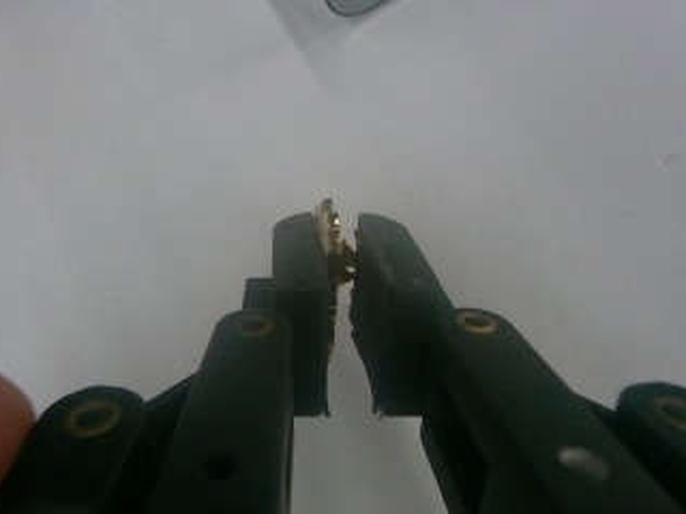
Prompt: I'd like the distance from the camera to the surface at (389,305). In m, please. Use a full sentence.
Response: The range from the camera to the surface at (389,305) is 0.079 meters.

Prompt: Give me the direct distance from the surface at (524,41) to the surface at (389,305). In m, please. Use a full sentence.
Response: From the surface at (524,41) to the surface at (389,305) it is 0.127 meters.

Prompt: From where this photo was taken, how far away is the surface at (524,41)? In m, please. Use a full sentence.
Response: In this image, the depth of the surface at (524,41) is roughly 0.162 meters.

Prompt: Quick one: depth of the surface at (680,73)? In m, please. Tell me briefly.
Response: The depth at the surface at (680,73) is 0.157 meters.

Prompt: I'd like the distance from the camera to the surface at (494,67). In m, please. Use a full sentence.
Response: The estimated depth of the surface at (494,67) from the camera is 0.161 meters.

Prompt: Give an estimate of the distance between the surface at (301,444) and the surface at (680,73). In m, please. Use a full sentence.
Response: The real-world distance between the surface at (301,444) and the surface at (680,73) is approximately 0.167 meters.

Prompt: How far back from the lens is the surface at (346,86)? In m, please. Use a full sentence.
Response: Looking through the camera, the surface at (346,86) is about 0.164 meters away.

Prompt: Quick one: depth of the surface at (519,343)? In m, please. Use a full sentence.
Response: Seen from the camera, the surface at (519,343) lies at a depth of 0.072 meters.

